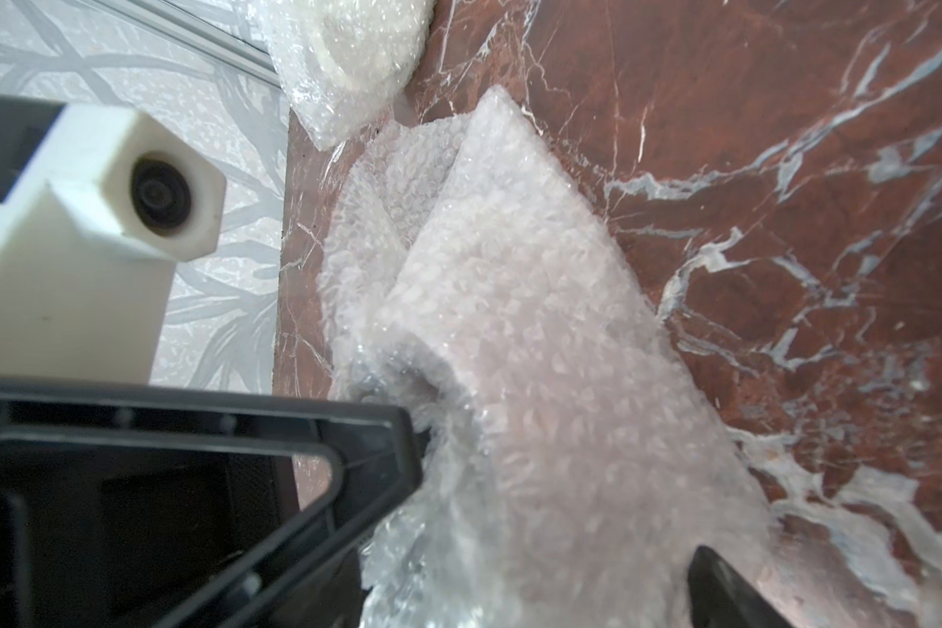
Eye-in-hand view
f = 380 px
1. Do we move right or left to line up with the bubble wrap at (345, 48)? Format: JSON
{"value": "left"}
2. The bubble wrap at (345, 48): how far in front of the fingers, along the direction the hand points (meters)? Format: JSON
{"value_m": 0.250}
